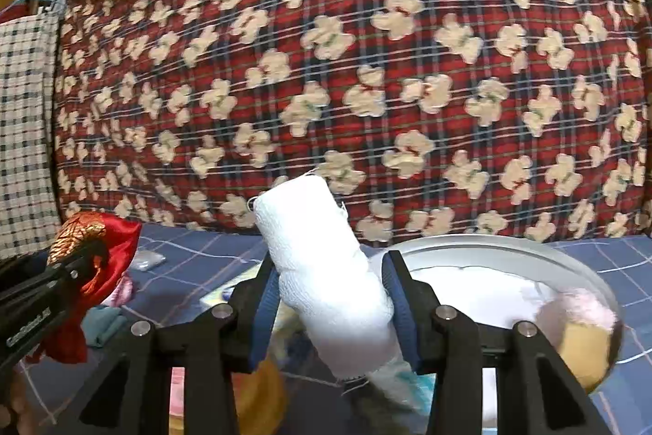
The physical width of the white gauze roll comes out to 1.4 inches.
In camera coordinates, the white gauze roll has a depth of 3.6 inches.
